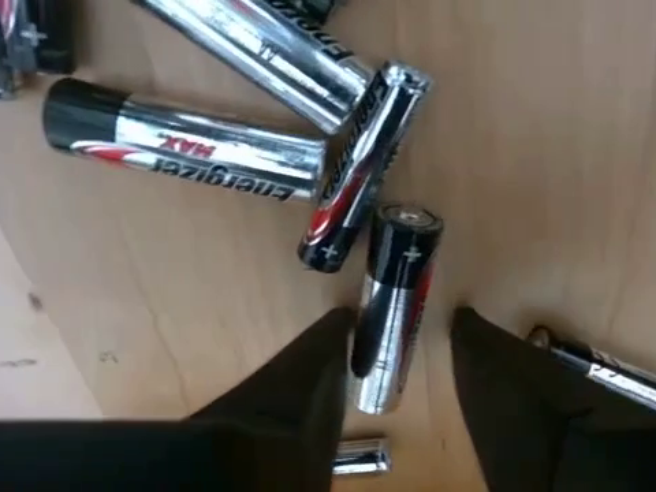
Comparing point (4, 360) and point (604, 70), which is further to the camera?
point (4, 360)

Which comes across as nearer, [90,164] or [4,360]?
[90,164]

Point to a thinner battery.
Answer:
(618, 380)

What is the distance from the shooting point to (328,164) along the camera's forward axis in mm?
85

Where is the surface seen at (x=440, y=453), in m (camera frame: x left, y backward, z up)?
(-0.032, -0.122, -0.058)

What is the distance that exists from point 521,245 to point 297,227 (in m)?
0.05

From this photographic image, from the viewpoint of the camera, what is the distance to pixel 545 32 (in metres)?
0.07

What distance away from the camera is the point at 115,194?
0.10 metres

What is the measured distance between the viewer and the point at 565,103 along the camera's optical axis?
0.08m

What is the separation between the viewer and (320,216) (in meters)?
0.09

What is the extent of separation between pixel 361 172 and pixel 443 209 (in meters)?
0.02

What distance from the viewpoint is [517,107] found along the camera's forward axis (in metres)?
0.08

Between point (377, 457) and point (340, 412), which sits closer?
point (340, 412)

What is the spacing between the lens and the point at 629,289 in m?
0.09

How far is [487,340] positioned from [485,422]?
0.055 feet

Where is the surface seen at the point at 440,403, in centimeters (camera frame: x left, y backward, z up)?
(-3.0, -11.4, -4.2)

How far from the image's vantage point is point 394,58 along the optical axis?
0.08 m

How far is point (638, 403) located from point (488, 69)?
0.06 metres
